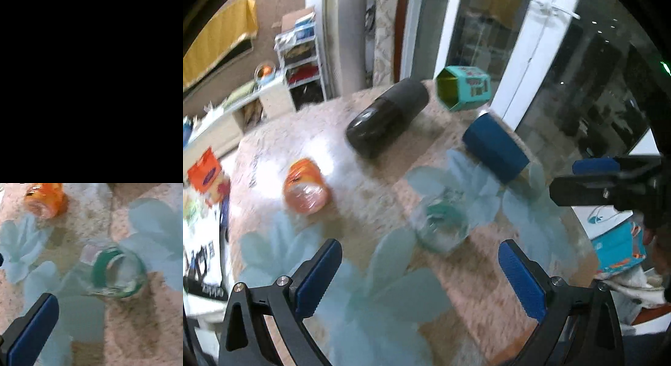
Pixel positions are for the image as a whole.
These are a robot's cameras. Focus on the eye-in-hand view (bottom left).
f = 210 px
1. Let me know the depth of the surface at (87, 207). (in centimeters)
about 32.8 cm
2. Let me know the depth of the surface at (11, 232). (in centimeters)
about 42.2 cm
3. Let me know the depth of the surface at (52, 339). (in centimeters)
about 32.7 cm
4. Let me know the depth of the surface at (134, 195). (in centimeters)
about 28.9 cm
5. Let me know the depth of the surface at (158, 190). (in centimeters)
about 27.1 cm
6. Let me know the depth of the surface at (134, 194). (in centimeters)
about 28.9 cm
